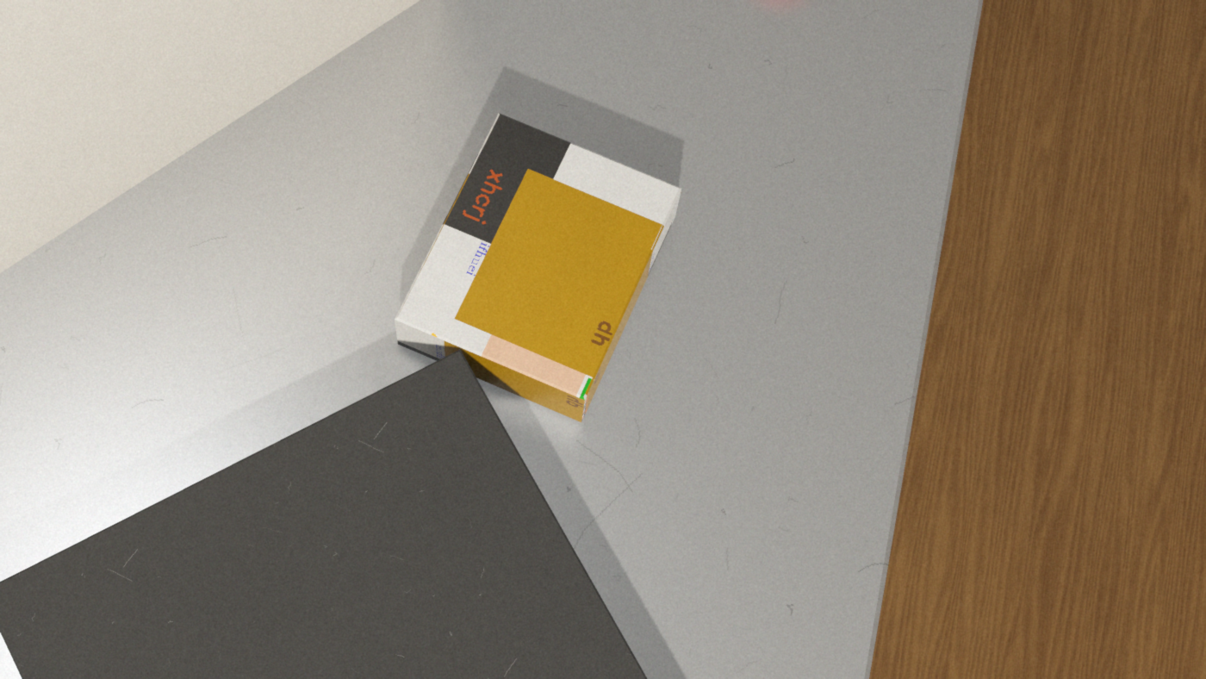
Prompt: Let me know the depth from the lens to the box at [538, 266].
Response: 699 mm.

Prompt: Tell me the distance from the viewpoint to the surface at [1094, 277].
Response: It's 1769 mm away.

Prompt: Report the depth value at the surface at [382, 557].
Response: Somewhere near 658 mm.

